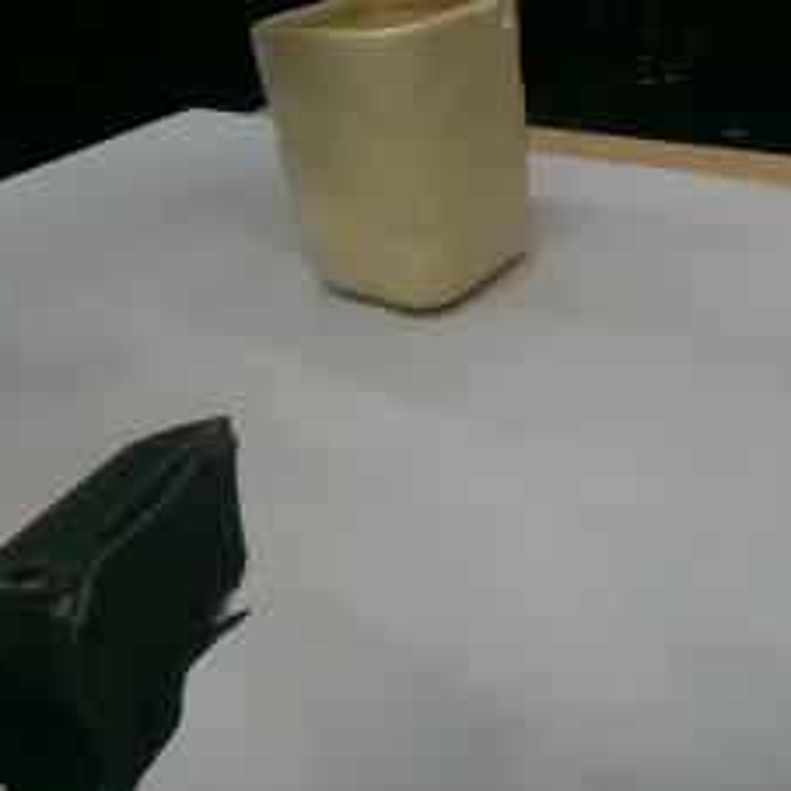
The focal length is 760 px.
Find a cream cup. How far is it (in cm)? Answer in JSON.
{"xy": [397, 148], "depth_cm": 27.2}
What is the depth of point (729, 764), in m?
0.16
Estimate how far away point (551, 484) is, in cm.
23.2
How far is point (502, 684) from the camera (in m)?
0.18
